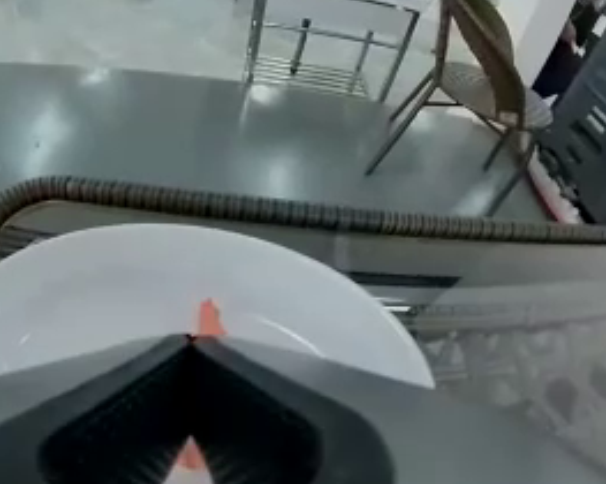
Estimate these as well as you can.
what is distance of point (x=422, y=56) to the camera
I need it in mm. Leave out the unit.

2711

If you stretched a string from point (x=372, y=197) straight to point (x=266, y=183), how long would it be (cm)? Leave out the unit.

34.9

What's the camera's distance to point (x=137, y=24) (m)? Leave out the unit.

2.117

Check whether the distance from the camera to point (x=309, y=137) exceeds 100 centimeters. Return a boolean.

True

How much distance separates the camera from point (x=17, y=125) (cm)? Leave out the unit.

92.9

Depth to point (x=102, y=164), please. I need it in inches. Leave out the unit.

37.4

